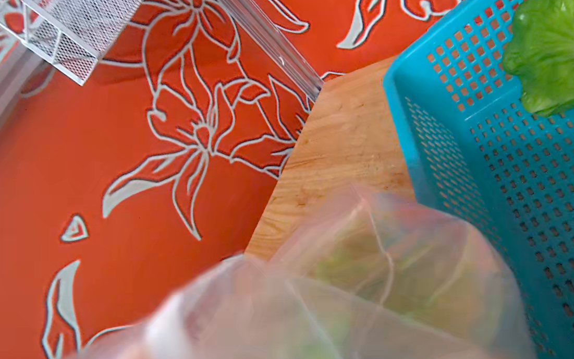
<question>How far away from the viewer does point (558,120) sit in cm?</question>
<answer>About 34.4 cm from the camera.</answer>
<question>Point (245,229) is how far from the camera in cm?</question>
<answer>That's 71.1 cm.</answer>
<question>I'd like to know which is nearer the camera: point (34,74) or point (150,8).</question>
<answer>Point (34,74), it seems.</answer>
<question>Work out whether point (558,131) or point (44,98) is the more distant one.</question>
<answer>The farther one is point (44,98).</answer>
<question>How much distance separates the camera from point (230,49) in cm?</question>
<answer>Depth: 71.2 cm.</answer>
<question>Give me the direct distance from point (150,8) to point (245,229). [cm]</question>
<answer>My estimate is 40.1 cm.</answer>
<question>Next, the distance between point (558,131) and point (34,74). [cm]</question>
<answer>approx 65.7 cm</answer>
